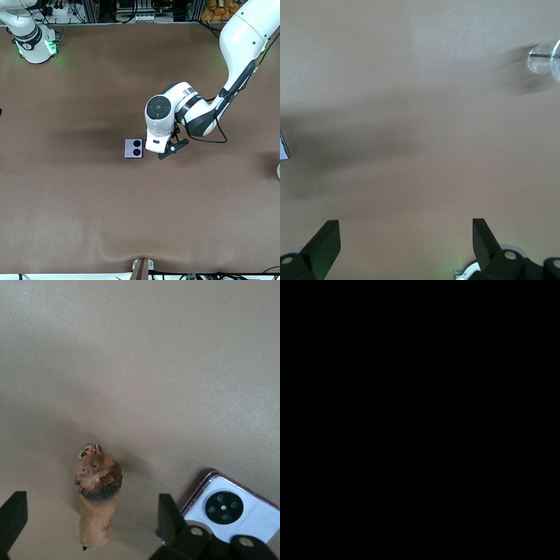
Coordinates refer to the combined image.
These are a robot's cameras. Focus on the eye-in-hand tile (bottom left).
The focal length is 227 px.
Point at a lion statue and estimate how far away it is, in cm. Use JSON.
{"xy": [96, 504], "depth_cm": 15.8}
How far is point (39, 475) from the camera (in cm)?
22.4
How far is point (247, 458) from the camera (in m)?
0.196
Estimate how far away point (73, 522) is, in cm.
22.8
